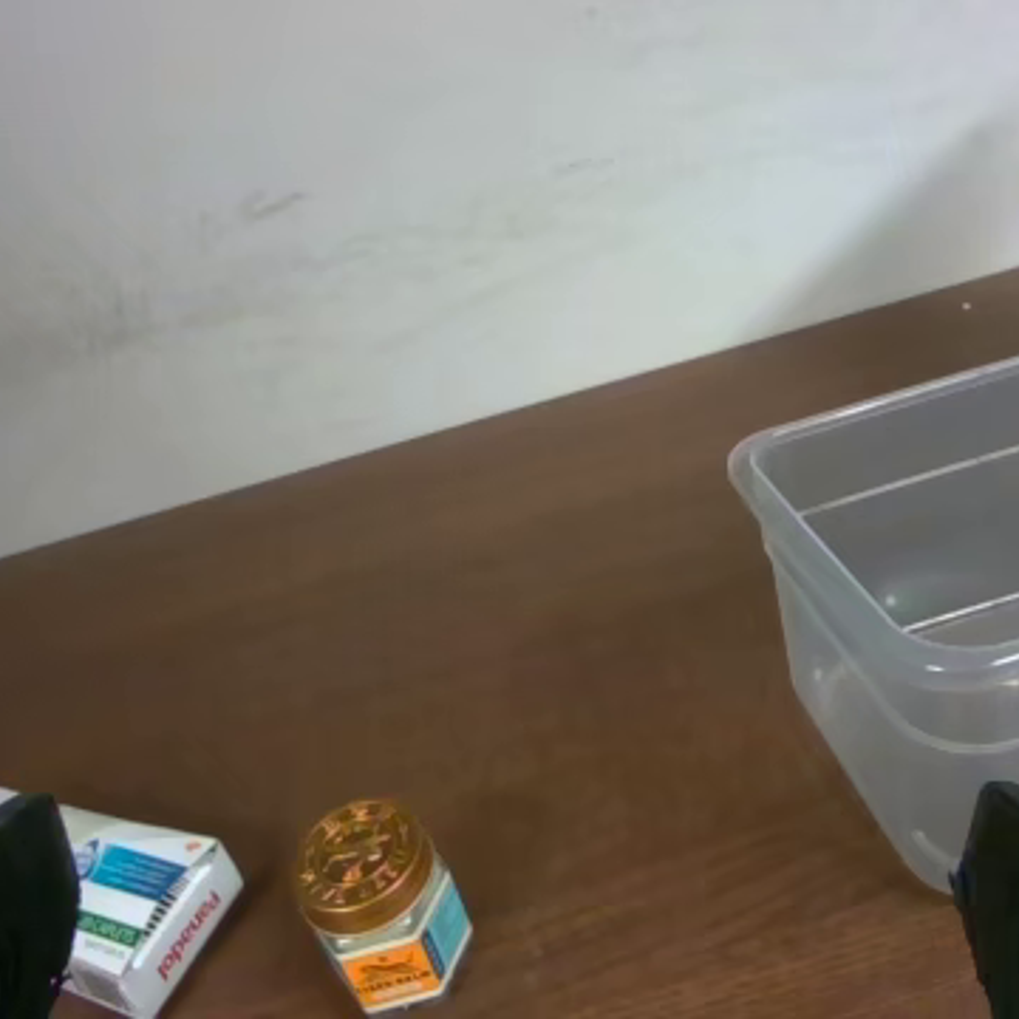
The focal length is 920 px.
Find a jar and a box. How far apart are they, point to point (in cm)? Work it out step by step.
Jar: pixel (375, 881), depth ≈ 25.3 cm
Box: pixel (157, 873), depth ≈ 30.2 cm
Difference in the image plane ≈ 8.2 cm
Depth difference = 30.2 − 25.3 = 4.9 cm
Distance = √(difference in the image plane² + depth difference²) = √(8.2² + 4.9²) = 9.6 cm
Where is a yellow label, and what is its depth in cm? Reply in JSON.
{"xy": [394, 975], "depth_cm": 26.2}
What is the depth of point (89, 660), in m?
0.483
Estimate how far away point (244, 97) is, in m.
0.522
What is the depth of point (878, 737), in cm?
25.6
